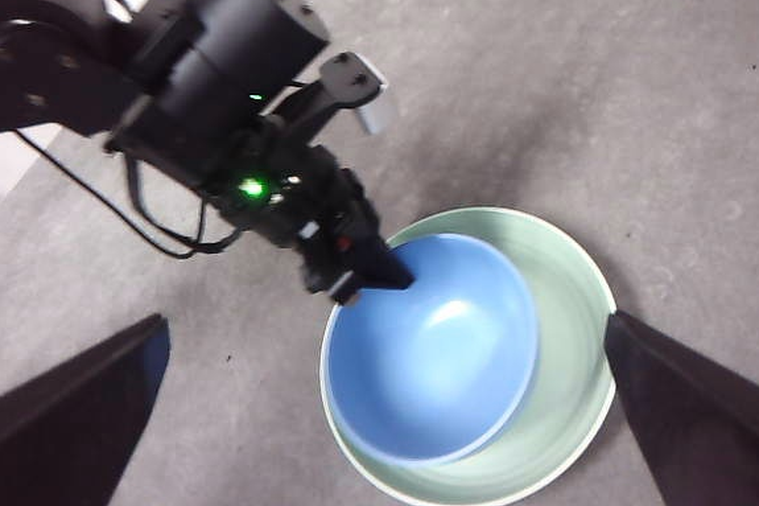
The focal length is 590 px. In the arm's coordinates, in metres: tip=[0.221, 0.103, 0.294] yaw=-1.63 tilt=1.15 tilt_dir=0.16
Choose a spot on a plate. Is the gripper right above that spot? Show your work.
Plate: at (568, 336)
Going straight down, the gripper lands: below the picture
Gap right in the picture ≈ 0.003 m
Gap up in the picture ≈ 0.127 m
Picture right, in the arm's axes = (cos(yaw), sin(yaw)) = (cos(-1.63), sin(-1.63)) = (-0.059, -0.998)
Picture up, in the arm's axes = (-sin(yaw), cos(yaw)) = (0.998, -0.059)
Move = gap right × picture right + gap up × picture up = 0.003 × (-0.059, -0.998) + 0.127 × (0.998, -0.059) = (0.127, -0.010) m
Goal = tip + move = (0.221, 0.103) + (0.127, -0.010) = (0.348, 0.093) m
Length of the move = √(0.127² + (-0.010)²) = 0.127 m
Lined up (within 0.02 m)? 0.127 ≥ 0.02, so no
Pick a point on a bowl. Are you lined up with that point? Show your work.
Bowl: at (429, 349)
Going straight down, the gripper lands: below the picture
Gap right in the picture ≈ -0.085 m
Gap up in the picture ≈ 0.126 m
Picture right, in the arm's axes = (cos(yaw), sin(yaw)) = (cos(-1.63), sin(-1.63)) = (-0.059, -0.998)
Picture up, in the arm's axes = (-sin(yaw), cos(yaw)) = (0.998, -0.059)
Move = gap right × picture right + gap up × picture up = -0.085 × (-0.059, -0.998) + 0.126 × (0.998, -0.059) = (0.131, 0.077) m
Goal = tip + move = (0.221, 0.103) + (0.131, 0.077) = (0.352, 0.180) m
Length of the move = √(0.131² + 0.077²) = 0.152 m
Lined up (within 0.02 m)? 0.152 ≥ 0.02, so no
